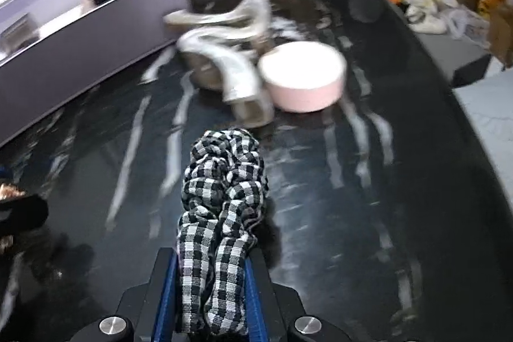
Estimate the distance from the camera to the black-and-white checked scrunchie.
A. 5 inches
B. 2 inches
A
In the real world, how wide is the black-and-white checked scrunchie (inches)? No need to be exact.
1 inch
